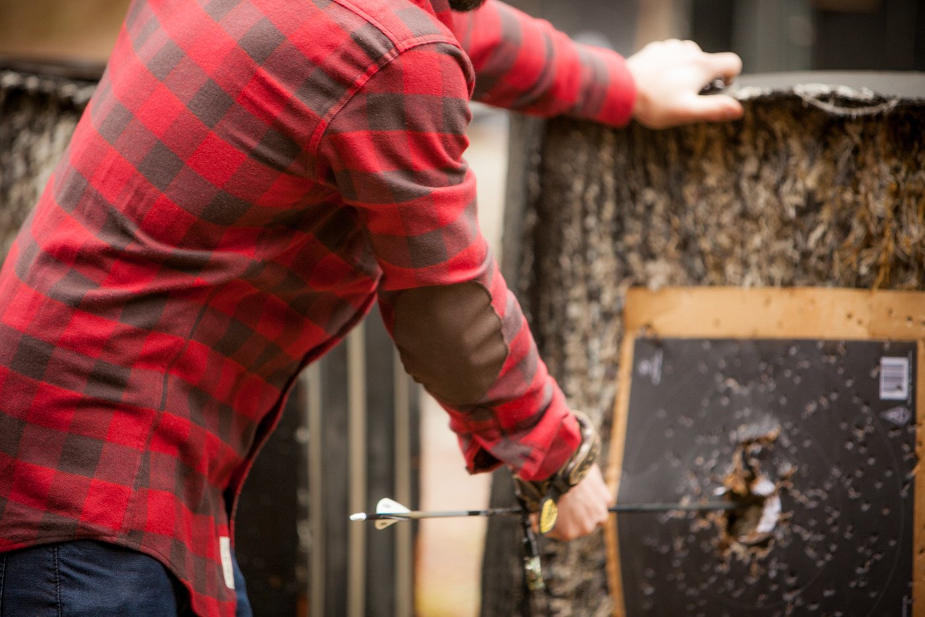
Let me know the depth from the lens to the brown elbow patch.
1183 millimetres from the camera.
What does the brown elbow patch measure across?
The brown elbow patch: about 118 millimetres.
